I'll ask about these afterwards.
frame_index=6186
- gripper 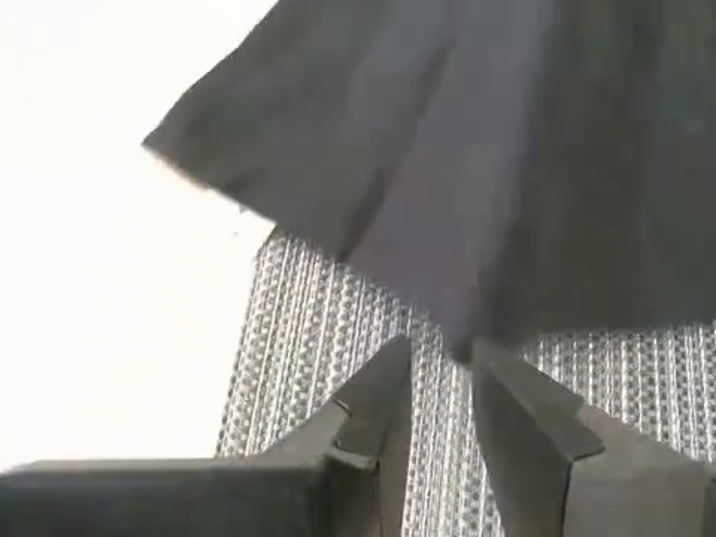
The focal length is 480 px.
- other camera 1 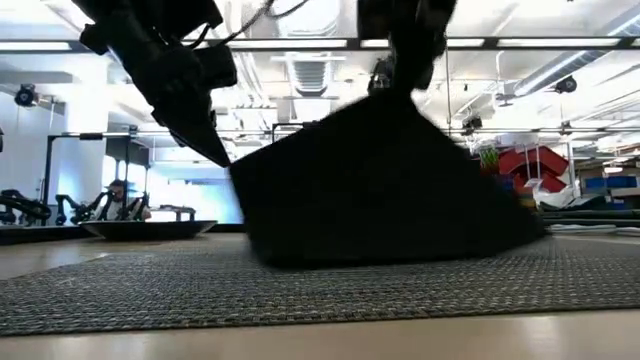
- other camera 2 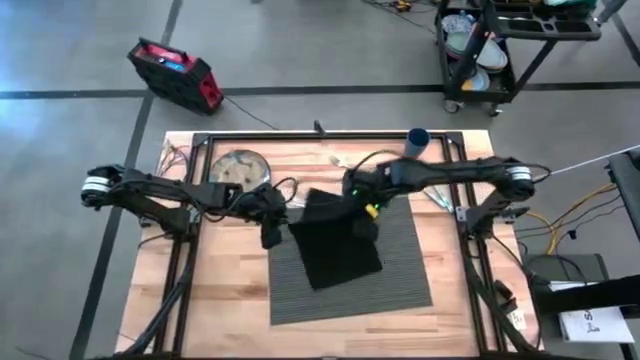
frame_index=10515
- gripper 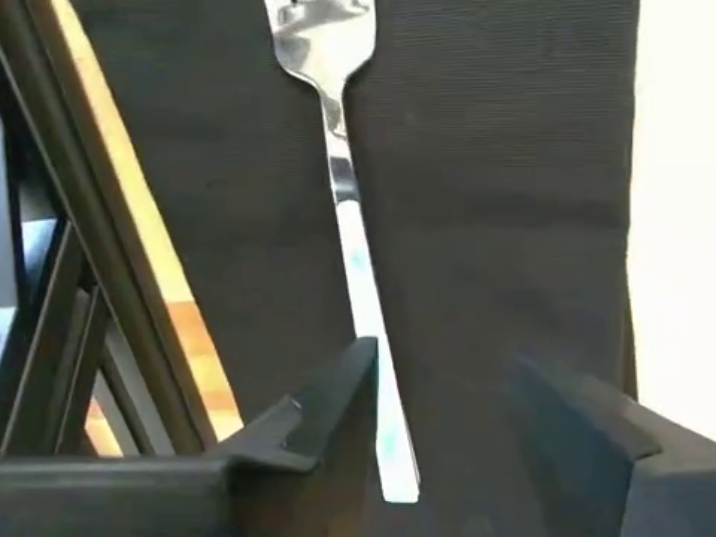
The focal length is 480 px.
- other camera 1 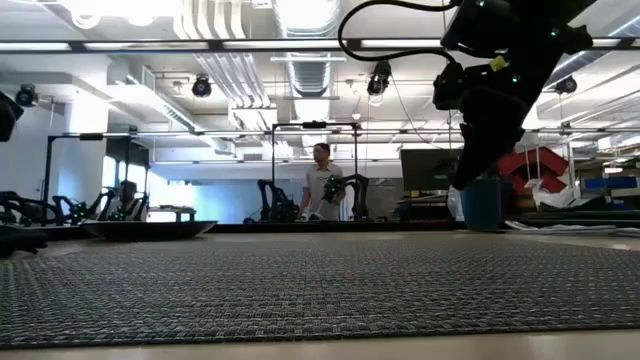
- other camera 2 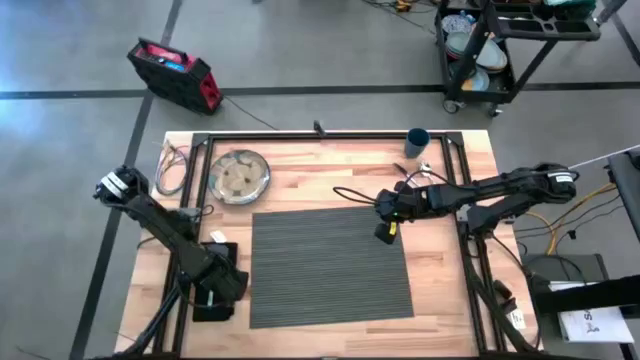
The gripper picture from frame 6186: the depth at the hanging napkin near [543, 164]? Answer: 22.3 cm.
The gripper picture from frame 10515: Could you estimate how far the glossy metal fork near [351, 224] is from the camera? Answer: 14.0 cm.
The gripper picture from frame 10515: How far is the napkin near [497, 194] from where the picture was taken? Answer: 12.9 cm.
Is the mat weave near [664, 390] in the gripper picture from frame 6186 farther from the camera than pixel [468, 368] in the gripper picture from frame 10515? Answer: Yes.
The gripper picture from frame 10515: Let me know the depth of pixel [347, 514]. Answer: 7.6 cm.
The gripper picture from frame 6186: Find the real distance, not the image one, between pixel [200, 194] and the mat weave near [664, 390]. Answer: 22.1 cm.
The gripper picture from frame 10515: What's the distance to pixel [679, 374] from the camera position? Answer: 13.9 cm.
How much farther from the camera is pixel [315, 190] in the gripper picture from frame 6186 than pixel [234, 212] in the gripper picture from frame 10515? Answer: 7.2 cm.
